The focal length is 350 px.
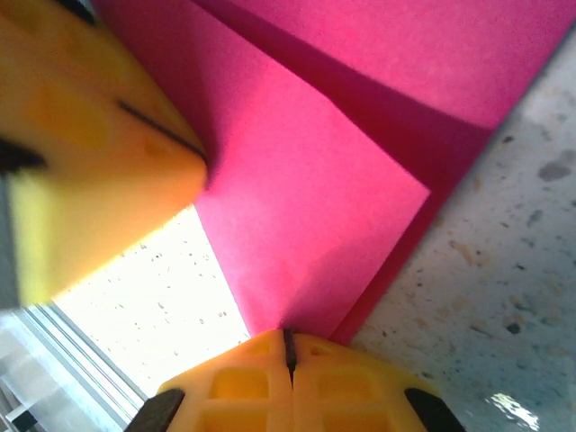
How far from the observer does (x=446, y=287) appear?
0.201ft

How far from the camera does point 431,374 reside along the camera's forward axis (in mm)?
72

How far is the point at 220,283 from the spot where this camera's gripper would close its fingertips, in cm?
2.8

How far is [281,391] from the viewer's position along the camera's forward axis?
0.062 metres

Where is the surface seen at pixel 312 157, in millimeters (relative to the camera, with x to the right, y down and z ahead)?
(4, -11, 63)

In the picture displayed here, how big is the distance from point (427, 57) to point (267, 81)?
0.027 meters

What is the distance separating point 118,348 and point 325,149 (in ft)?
0.563

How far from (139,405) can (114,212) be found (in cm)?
18.9

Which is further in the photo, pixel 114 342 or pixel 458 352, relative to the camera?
pixel 114 342

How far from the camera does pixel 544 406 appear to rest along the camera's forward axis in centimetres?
6.1

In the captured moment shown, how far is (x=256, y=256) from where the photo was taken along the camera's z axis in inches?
3.26

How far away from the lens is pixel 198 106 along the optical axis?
7.3cm

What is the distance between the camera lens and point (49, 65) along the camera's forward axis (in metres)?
0.054

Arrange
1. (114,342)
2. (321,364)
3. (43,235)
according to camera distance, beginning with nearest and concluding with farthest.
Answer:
1. (43,235)
2. (321,364)
3. (114,342)

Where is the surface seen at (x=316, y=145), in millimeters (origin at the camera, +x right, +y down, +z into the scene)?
(5, -13, 61)

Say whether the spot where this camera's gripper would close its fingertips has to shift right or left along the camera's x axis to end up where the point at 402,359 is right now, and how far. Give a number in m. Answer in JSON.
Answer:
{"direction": "right", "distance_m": 0.023}

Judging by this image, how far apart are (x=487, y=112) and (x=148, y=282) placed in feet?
0.383

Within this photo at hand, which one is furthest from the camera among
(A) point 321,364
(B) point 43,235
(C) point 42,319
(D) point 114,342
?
(C) point 42,319

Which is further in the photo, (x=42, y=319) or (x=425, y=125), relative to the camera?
(x=42, y=319)

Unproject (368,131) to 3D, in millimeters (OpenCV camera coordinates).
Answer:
(12, -14, 55)

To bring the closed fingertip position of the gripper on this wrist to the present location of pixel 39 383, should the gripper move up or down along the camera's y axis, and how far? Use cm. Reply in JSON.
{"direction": "down", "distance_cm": 14.4}

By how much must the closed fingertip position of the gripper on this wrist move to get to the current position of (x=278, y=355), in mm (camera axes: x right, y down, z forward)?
(-4, -6, -18)

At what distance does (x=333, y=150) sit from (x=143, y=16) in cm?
4.7

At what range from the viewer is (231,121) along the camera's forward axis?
0.070 meters

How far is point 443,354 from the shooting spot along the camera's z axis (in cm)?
6.8

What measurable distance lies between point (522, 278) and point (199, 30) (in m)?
0.069

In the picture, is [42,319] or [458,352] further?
[42,319]
